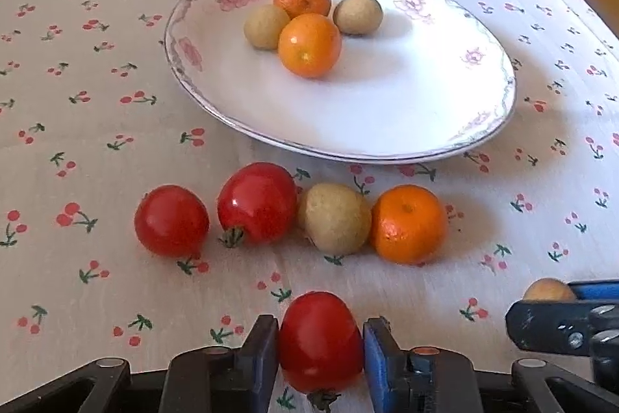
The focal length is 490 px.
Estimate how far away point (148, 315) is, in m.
0.172
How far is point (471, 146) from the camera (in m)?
0.199
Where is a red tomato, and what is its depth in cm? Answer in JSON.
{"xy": [171, 222], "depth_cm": 17.3}
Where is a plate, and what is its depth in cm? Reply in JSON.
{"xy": [428, 87], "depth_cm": 26.5}
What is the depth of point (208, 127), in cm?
23.1
